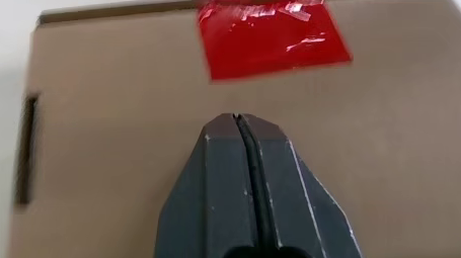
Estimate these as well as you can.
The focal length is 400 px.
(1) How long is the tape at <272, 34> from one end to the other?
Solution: 43 millimeters
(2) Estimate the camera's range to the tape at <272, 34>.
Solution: 120 millimeters
